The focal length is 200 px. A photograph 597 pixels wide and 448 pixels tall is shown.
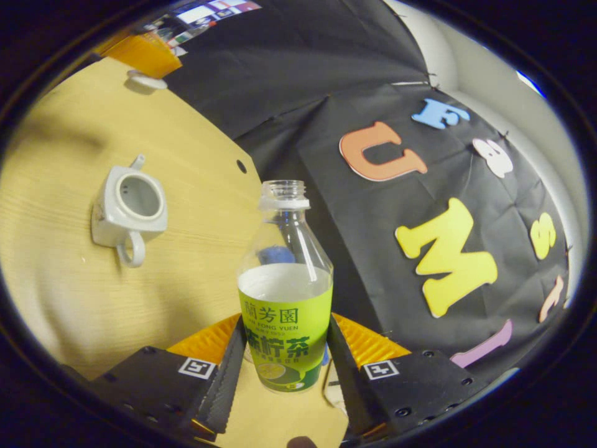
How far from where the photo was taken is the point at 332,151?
76.4cm

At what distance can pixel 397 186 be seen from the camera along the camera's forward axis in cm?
64.2

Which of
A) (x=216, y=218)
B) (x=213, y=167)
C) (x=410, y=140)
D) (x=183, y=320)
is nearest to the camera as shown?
(x=183, y=320)

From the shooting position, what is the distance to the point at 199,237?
0.301 metres

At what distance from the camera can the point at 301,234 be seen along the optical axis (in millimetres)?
115

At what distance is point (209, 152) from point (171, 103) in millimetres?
245

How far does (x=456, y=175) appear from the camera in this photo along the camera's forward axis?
1.965ft

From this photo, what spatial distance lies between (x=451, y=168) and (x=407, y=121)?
0.361 meters

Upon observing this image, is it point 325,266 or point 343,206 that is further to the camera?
point 343,206

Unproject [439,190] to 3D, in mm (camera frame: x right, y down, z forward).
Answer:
(524, -143, 597)

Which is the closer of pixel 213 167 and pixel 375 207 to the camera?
pixel 213 167

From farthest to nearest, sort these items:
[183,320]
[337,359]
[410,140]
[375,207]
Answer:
[410,140] → [375,207] → [183,320] → [337,359]

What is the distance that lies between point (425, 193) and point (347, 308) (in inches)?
20.52

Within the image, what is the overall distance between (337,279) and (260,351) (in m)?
0.503

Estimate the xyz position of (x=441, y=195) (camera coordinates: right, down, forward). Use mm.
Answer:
(527, -121, 587)

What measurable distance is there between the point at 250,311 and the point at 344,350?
60mm

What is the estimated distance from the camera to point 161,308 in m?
0.150

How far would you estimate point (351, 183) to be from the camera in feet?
2.252

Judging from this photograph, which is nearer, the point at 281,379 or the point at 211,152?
the point at 281,379

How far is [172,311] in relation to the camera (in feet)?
0.529

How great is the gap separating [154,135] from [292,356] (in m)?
0.460

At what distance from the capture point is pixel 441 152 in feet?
2.148

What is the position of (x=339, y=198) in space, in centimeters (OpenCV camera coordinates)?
(14.2, -9.9, 67.6)
